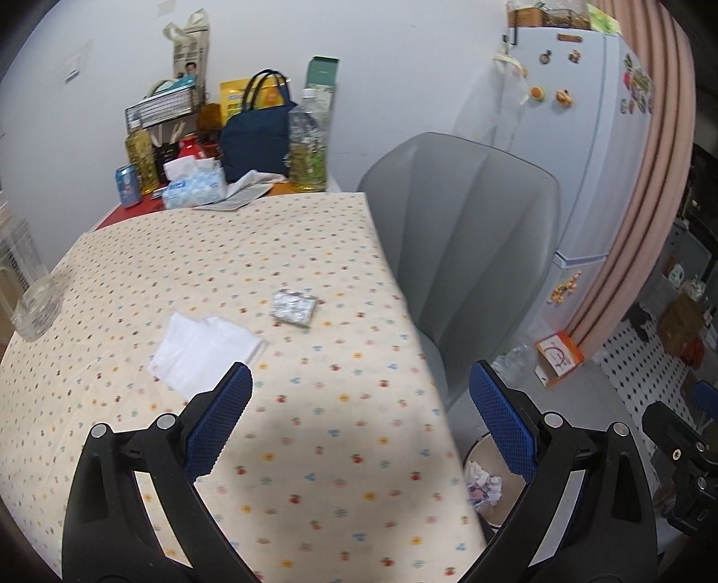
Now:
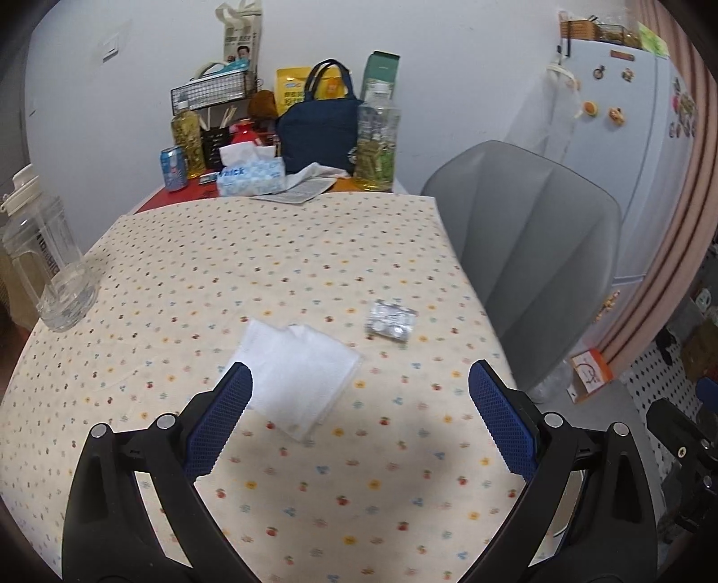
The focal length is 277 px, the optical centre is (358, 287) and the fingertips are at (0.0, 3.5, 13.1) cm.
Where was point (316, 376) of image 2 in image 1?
[222, 359]
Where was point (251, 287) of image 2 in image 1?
[182, 288]
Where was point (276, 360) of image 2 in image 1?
[191, 347]
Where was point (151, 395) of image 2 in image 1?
[100, 384]
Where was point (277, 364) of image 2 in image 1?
[192, 350]
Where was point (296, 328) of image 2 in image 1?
[211, 319]
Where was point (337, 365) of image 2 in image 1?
[240, 349]
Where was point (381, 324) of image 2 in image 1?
[282, 311]
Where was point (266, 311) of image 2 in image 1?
[192, 307]
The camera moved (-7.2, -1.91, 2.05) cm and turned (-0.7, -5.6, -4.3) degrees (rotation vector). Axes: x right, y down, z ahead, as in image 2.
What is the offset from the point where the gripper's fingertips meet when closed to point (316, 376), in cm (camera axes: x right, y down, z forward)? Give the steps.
Same point in image 1: (222, 359)
Lens distortion: too large to triangulate
Depth by eye ≈ 22.0 cm
Right of the camera ≈ -3.5 cm
Down from the camera ≈ 7.5 cm
From the fingertips = (right, down, depth) - fingertips = (-3.5, 7.5, 22.0) - (0.0, 3.5, 13.1) = (-3.5, 4.0, 8.9) cm
Between the fingers? no
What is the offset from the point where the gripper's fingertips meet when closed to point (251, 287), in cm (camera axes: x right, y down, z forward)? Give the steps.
Same point in image 1: (182, 288)
Lens distortion: too large to triangulate
Depth by eye ≈ 30.9 cm
Right of the camera ≈ -12.7 cm
Down from the camera ≈ 0.0 cm
From the fingertips = (right, down, depth) - fingertips = (-12.7, 0.0, 30.9) - (0.0, 3.5, 13.1) = (-12.7, -3.5, 17.8) cm
Between the fingers? no
